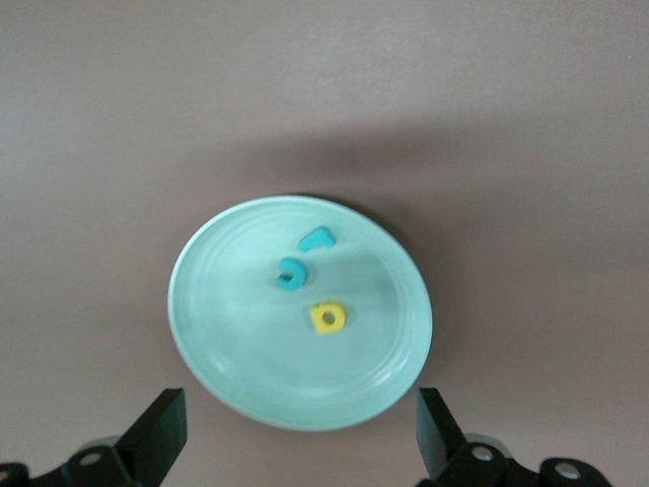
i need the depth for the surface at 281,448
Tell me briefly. The surface at 281,448 lies at roughly 15 in from the camera.
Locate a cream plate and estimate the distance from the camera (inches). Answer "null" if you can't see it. null
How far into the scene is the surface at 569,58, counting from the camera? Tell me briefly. Along the camera's viewing axis, the surface at 569,58 is 9 in out.
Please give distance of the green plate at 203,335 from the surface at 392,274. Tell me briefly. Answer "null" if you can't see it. The 3D distance between the green plate at 203,335 and the surface at 392,274 comes to 6 in.
